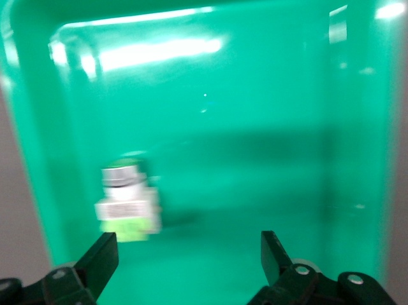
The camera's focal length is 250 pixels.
the green button at (127, 210) offset from the jaw tips along pointing direction: 29 mm.
the green button at (127, 210) side relative to gripper (left/right): Left.
gripper-frame vertical shift to the green button at (127, 210): Up by 17 mm.
